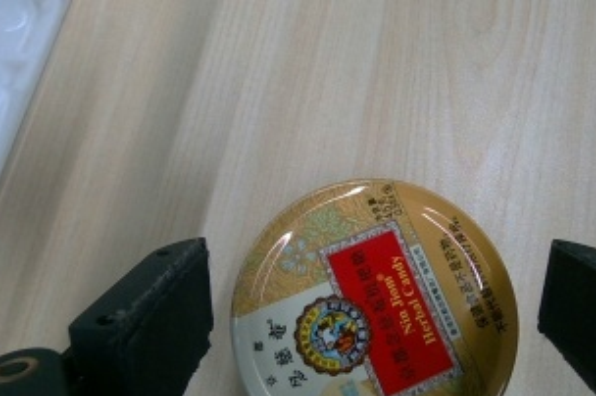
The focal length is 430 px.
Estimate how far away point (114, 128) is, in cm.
13.3
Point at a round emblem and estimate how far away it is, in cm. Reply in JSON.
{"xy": [332, 322], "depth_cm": 10.1}
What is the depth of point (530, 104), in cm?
14.4
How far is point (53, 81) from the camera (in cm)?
13.5
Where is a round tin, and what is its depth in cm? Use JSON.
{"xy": [375, 314], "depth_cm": 10.2}
